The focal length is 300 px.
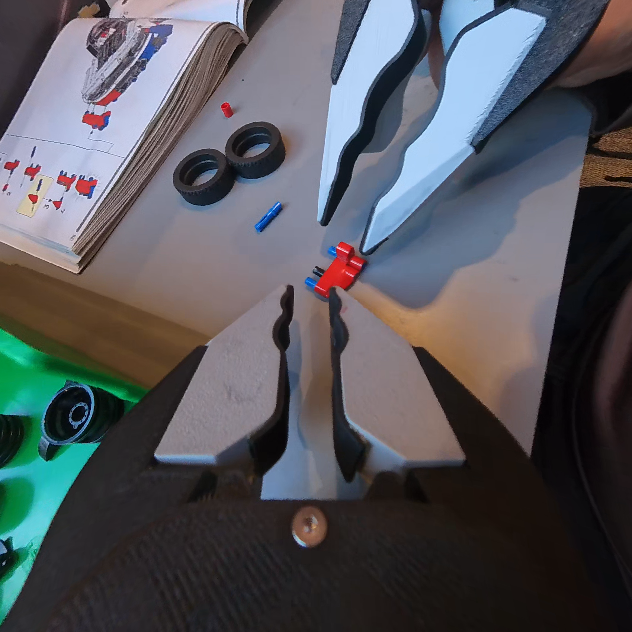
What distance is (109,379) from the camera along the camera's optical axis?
3.47 inches

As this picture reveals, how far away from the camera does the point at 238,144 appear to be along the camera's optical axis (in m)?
0.23

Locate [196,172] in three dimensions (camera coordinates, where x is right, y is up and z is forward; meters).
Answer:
(-0.093, 0.111, 0.231)

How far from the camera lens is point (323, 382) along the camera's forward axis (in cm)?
15.8

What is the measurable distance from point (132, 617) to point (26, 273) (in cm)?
28.6

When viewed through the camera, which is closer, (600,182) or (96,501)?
(96,501)

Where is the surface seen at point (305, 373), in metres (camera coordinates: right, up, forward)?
(-0.006, -0.031, 0.162)

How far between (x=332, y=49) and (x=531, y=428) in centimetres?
32.0

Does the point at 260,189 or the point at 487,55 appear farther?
the point at 260,189

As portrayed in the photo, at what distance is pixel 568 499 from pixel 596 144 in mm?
1203

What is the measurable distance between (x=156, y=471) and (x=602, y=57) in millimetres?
232

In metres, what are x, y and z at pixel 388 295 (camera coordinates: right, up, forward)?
(0.041, 0.011, 0.169)

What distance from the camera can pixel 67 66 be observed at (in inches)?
11.24

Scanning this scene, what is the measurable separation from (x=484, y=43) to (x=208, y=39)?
246mm

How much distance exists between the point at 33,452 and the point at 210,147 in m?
0.24

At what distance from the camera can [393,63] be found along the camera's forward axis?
129mm

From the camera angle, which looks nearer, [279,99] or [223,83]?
[279,99]

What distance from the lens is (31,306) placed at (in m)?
0.22

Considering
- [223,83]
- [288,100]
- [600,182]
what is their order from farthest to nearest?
[600,182]
[223,83]
[288,100]

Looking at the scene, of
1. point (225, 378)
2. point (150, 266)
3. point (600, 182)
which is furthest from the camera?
point (600, 182)

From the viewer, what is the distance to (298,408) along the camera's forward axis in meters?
0.15

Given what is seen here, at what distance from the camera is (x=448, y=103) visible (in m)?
0.12

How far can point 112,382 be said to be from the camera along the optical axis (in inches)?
3.48
